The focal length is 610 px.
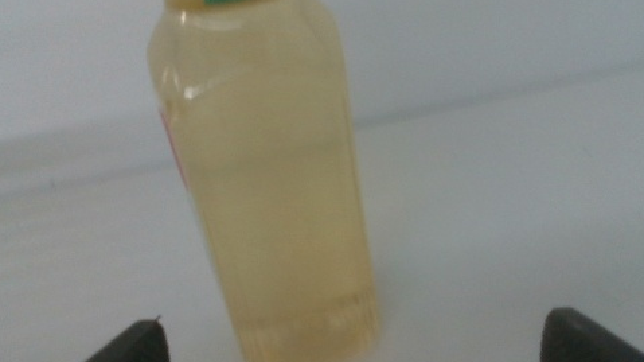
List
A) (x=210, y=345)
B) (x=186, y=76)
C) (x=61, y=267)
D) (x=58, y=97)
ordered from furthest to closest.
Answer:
(x=58, y=97)
(x=61, y=267)
(x=210, y=345)
(x=186, y=76)

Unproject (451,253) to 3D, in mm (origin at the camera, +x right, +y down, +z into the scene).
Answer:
(63, 35, 294)

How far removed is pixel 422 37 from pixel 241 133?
227 mm

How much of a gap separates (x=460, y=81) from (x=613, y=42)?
10.6cm

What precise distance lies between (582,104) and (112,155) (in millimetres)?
305

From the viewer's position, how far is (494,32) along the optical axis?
389 mm

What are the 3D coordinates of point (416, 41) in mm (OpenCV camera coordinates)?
(59, -87, 384)

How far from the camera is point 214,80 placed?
181 mm

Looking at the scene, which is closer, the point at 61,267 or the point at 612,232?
the point at 612,232

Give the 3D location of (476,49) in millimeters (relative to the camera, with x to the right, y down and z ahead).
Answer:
(99, -85, 394)

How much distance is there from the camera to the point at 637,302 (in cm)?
25.3

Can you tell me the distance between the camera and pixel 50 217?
0.374 meters

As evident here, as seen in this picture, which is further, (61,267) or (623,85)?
(623,85)

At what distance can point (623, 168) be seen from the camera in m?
0.330

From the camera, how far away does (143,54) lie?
365 mm

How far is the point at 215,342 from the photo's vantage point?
0.270 m

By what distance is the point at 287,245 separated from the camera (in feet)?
0.710

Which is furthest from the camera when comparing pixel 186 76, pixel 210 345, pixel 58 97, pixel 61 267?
pixel 58 97

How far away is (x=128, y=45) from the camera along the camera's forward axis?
36.0 cm

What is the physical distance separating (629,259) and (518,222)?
0.054 m

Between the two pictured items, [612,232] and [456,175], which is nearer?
[612,232]

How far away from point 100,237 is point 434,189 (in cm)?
19.1

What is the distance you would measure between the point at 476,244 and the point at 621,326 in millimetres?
76
